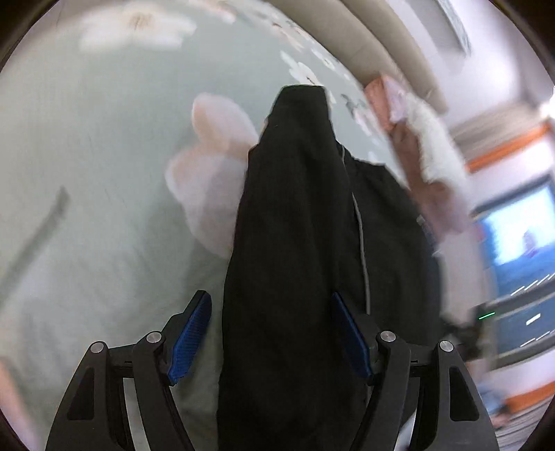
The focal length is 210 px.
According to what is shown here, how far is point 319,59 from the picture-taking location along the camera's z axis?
25.29 inches

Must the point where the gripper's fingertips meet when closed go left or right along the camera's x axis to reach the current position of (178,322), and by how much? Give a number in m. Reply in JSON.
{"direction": "left", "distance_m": 0.041}

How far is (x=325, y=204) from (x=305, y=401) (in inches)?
4.65

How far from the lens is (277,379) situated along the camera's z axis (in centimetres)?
9.6

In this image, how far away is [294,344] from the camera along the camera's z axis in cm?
10.2

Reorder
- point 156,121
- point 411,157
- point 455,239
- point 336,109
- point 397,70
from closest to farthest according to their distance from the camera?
point 156,121
point 336,109
point 411,157
point 397,70
point 455,239

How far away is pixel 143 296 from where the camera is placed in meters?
0.09

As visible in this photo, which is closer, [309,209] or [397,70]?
[309,209]

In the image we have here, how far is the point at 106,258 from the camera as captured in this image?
0.08 m

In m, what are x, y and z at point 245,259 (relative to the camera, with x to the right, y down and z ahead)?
(-0.016, 0.014, 0.116)

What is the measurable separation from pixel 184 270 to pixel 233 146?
112mm

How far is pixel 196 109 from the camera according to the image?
0.507 ft

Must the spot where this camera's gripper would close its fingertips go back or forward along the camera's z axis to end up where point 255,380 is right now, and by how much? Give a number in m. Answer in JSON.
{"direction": "back", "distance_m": 0.037}

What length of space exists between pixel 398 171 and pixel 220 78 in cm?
81.0

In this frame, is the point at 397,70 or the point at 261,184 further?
the point at 397,70

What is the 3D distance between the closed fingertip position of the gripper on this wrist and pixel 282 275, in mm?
24

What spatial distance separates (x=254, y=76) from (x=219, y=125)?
0.14m

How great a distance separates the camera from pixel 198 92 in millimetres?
162

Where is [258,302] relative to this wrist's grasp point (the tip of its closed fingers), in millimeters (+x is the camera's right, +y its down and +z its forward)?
(-8, 1, -24)

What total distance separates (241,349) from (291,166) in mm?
111

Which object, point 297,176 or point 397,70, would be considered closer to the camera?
point 297,176

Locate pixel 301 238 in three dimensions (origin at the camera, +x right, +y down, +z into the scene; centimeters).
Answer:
(1.5, 0.3, 11.7)

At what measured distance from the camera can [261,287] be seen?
109 millimetres

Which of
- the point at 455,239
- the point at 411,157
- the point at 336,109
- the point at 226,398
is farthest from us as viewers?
the point at 455,239

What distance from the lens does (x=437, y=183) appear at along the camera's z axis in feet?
2.29

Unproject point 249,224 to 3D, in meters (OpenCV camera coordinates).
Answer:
(-0.014, -0.005, 0.122)

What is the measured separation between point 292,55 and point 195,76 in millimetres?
409
